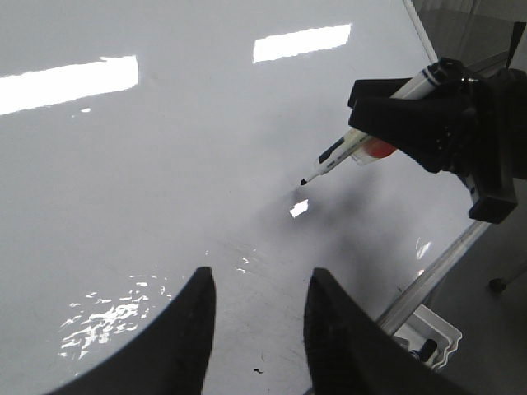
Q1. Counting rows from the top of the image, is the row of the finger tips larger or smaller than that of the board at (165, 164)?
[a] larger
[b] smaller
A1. a

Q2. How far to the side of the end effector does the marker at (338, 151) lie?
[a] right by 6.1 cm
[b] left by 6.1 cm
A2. a

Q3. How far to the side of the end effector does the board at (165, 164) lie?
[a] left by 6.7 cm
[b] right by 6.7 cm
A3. a

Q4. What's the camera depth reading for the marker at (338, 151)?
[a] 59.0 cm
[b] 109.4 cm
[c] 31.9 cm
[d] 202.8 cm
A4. c

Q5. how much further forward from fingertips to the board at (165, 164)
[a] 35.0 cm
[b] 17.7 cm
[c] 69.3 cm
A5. b

